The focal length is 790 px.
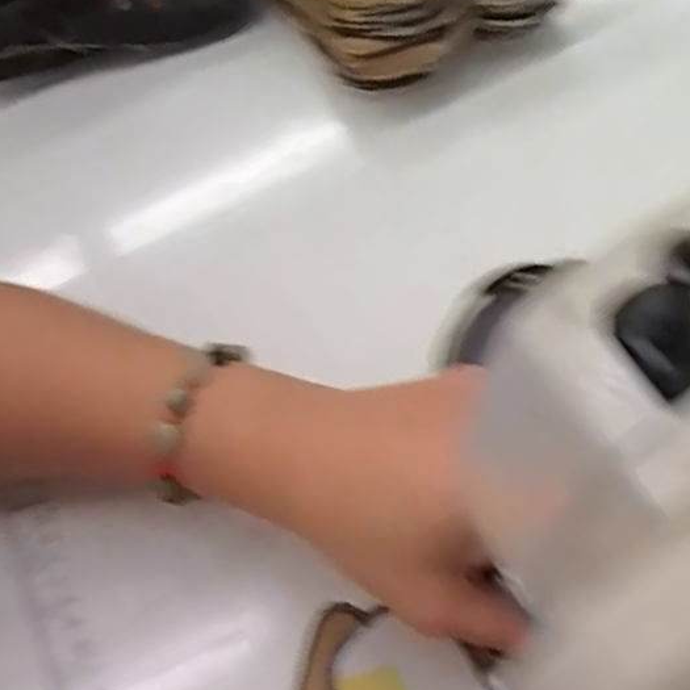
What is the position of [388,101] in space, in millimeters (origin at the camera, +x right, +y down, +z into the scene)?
(27, -153, 483)

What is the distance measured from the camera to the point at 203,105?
48.4cm

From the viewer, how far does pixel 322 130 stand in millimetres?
491

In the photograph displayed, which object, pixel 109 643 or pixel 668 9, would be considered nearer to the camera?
pixel 109 643

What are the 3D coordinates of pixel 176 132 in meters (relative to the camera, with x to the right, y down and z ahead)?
(-0.105, -0.133, 0.484)

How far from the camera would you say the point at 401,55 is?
0.443 metres

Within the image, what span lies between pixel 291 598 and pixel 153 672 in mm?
59

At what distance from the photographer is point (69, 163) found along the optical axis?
1.597 feet

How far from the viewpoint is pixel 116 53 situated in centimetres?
50.8

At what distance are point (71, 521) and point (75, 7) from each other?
32.1 cm

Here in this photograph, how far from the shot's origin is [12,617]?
0.331 metres

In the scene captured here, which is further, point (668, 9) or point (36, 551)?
point (668, 9)

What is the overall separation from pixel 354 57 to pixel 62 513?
0.289 m

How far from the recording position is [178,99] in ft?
1.582

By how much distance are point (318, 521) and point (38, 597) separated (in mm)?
141

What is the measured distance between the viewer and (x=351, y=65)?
450 mm

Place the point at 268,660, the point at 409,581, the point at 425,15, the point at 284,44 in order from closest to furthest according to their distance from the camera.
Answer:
the point at 409,581 < the point at 268,660 < the point at 425,15 < the point at 284,44

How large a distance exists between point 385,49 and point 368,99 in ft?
0.148

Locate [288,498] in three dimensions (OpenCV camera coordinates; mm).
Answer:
(-19, 52, 274)

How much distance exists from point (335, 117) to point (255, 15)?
10.0 centimetres

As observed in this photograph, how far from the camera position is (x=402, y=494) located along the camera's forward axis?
0.262 meters

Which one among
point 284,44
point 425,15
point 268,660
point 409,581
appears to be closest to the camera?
point 409,581
